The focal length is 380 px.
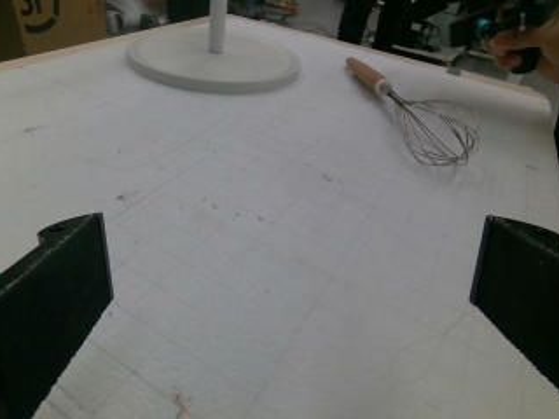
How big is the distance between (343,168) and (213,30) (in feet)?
0.838

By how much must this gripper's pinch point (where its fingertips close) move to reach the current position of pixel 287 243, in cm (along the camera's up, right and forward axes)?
(-1.3, 0.3, 11.1)

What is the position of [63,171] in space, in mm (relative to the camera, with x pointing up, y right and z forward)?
(25, -146, 246)

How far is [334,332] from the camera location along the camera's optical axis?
18.1 centimetres

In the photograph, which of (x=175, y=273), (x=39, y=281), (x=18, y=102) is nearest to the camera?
(x=39, y=281)

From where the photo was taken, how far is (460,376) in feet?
0.571

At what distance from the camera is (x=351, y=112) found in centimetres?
39.7

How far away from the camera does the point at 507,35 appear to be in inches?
14.81

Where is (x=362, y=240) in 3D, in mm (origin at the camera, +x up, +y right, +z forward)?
(-19, 51, 239)

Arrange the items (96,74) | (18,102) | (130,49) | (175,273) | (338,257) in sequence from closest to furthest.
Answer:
(175,273), (338,257), (18,102), (96,74), (130,49)

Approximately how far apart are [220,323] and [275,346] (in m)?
0.027

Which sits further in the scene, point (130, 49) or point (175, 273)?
point (130, 49)

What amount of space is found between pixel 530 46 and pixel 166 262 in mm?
396

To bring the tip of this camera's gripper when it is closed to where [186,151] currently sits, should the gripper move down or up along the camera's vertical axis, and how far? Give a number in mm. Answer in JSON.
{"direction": "up", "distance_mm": 53}

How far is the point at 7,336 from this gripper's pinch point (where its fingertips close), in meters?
0.075

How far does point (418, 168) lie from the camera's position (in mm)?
323

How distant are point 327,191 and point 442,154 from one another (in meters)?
0.139

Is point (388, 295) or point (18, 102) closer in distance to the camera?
point (388, 295)

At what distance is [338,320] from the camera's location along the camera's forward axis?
187 mm

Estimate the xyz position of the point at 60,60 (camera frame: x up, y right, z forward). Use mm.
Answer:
(166, -244, 403)

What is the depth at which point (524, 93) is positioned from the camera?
1.767 feet

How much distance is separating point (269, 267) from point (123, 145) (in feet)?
0.523

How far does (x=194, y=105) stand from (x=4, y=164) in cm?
17.0

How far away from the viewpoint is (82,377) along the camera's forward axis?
0.472 feet

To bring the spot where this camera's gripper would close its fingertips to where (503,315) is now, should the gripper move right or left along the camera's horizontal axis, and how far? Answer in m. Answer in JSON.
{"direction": "right", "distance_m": 0.047}

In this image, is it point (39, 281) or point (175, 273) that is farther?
point (175, 273)

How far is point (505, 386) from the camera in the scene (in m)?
0.174
